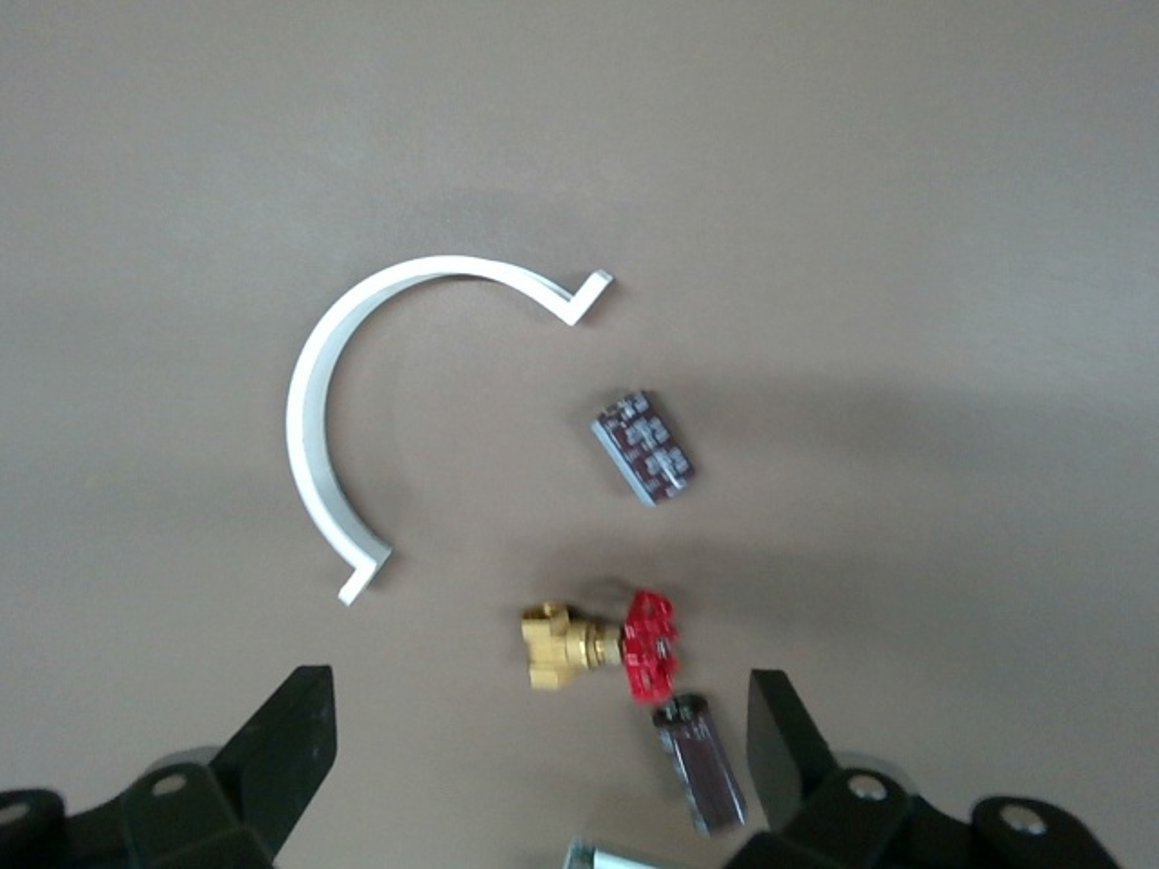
What is the length of the red valve at its widest or tallest, whichever is longer? Measure in meters. Digits only. 0.05
Estimate depth: the red valve. Measure in meters. Digits only. 0.31
